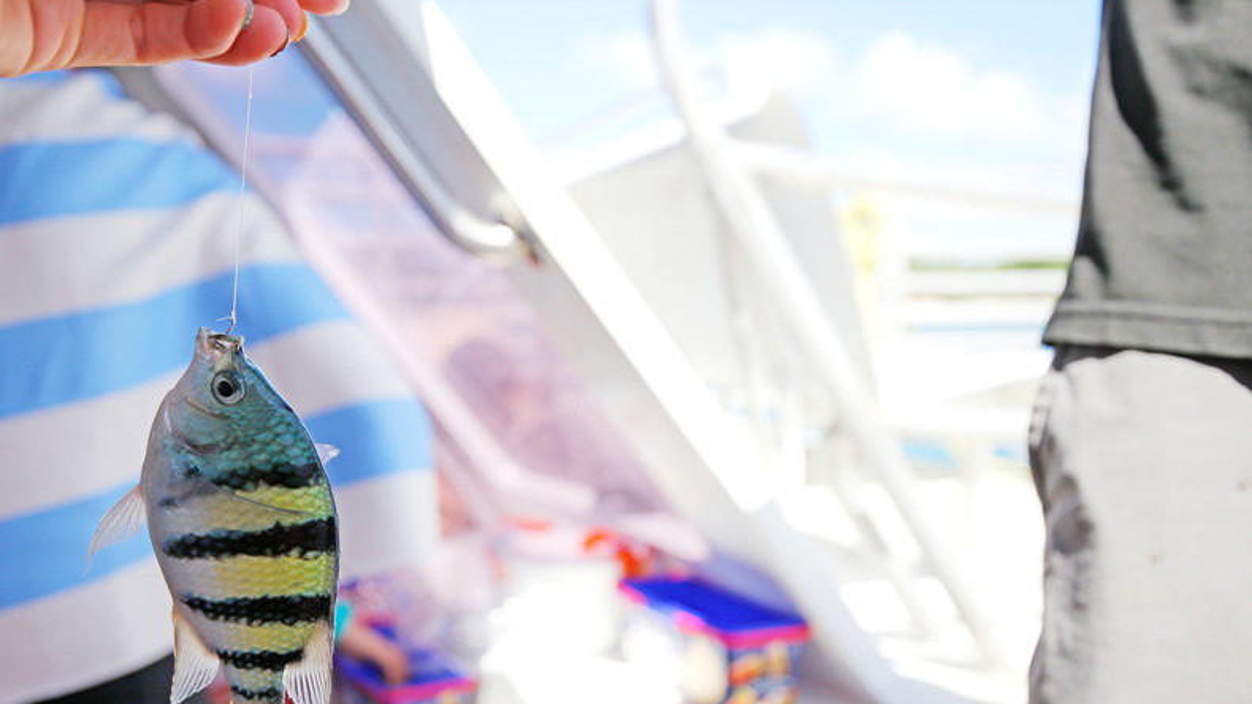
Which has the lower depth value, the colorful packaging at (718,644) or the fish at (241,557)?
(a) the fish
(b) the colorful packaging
(a) the fish

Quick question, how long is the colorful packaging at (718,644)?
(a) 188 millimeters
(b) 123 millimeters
(a) 188 millimeters

